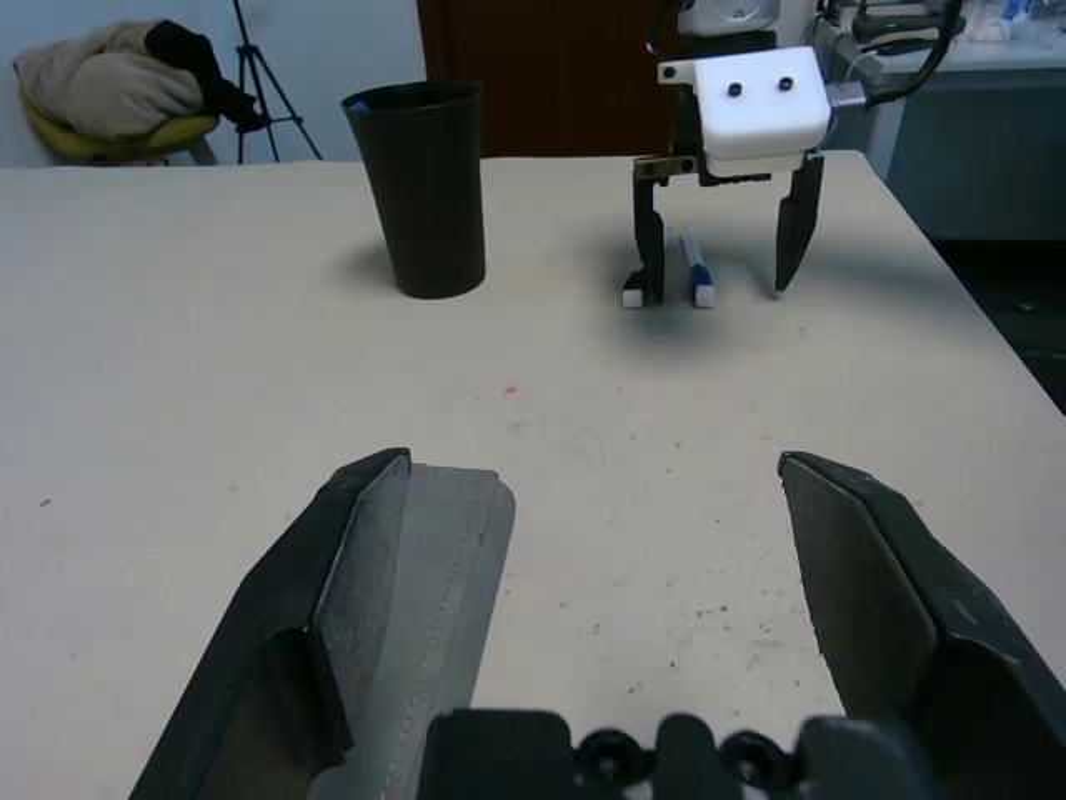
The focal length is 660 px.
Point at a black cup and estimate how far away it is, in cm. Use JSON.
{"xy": [417, 132], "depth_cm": 34.3}
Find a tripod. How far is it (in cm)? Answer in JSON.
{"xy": [250, 54], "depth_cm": 191.8}
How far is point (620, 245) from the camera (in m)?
0.459
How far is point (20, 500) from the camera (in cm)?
28.2
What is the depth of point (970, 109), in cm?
171.1
